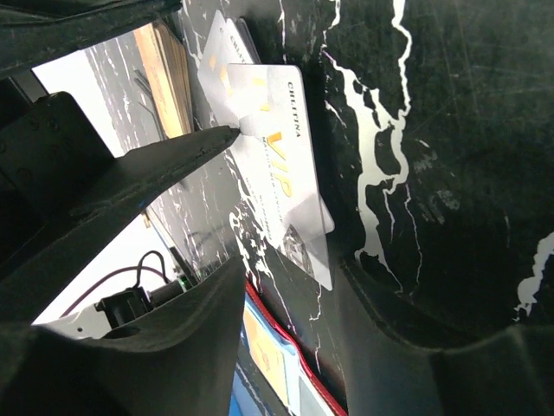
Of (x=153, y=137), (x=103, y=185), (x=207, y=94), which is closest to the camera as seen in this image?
(x=103, y=185)

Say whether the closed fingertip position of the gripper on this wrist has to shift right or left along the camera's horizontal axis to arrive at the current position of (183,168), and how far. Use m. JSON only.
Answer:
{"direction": "left", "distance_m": 0.044}

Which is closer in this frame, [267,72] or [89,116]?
[267,72]

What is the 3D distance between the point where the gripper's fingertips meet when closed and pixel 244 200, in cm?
8.6

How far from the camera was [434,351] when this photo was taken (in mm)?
45

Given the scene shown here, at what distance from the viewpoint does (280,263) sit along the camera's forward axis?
214 millimetres

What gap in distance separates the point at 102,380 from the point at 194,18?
18.0 centimetres

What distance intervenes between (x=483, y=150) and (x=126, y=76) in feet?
1.326

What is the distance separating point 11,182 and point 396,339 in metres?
0.163

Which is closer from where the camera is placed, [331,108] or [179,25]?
[331,108]

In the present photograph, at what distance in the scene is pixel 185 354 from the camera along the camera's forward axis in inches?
2.76

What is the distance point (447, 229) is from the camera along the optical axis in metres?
0.095

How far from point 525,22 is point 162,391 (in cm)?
8.5

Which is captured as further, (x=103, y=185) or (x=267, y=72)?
(x=103, y=185)

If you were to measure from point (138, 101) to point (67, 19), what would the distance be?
26.4cm

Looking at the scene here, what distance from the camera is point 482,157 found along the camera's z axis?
0.258 feet

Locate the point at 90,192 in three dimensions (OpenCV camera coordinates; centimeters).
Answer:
(-8.1, -0.7, 16.8)

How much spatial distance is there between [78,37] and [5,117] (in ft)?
0.223

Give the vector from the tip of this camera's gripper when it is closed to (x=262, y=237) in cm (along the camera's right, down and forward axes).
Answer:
(-1.3, -0.3, 7.4)

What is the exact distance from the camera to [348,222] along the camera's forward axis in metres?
0.135

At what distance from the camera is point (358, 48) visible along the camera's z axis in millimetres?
98

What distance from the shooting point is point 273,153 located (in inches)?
5.80

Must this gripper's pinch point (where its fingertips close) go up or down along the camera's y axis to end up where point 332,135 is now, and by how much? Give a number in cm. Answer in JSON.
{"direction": "up", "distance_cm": 4.4}

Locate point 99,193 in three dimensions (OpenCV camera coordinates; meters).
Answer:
(-0.075, -0.006, 0.161)

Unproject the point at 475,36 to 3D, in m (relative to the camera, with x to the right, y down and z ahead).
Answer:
(0.038, -0.033, 0.070)

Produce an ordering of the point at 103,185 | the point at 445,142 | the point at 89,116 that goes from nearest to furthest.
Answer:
1. the point at 445,142
2. the point at 103,185
3. the point at 89,116

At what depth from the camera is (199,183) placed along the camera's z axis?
0.308 meters
